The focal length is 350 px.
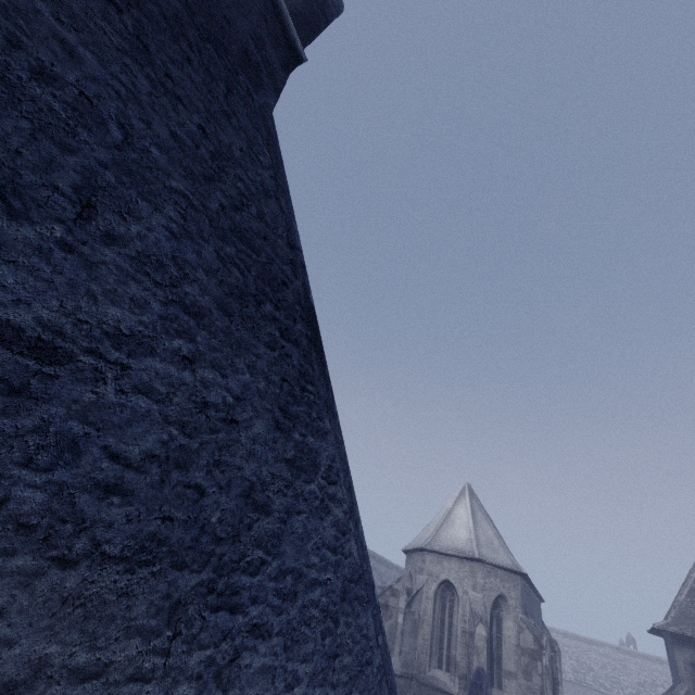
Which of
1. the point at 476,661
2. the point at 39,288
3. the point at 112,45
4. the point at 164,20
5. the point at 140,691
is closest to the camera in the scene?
the point at 39,288

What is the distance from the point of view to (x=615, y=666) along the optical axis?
171ft

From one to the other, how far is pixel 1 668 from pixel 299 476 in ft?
6.65

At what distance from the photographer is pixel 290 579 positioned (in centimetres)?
299

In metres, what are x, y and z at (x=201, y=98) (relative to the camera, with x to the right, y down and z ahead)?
(-1.22, -2.08, 2.89)

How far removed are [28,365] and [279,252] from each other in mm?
2182

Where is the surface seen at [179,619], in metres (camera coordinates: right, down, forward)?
(-1.06, 1.72, 2.20)

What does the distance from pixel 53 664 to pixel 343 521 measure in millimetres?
2458

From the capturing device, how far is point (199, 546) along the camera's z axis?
7.77 ft

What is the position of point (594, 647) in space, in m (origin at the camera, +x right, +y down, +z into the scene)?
(39.43, 47.93, 55.47)

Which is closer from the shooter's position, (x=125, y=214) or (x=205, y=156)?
(x=125, y=214)

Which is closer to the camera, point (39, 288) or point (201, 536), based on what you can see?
point (39, 288)

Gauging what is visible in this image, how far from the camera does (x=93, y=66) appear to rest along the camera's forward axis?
2.21m

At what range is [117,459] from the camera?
6.68 ft

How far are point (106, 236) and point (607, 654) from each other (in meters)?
82.6

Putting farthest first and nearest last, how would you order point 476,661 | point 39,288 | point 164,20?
point 476,661, point 164,20, point 39,288

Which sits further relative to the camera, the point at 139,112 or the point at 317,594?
the point at 317,594

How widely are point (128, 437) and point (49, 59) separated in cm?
224

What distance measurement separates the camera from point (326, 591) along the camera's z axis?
10.9 ft

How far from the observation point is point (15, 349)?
5.69ft

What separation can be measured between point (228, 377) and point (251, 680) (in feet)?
7.32

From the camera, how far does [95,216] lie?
2113 millimetres

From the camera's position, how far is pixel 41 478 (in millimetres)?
1750
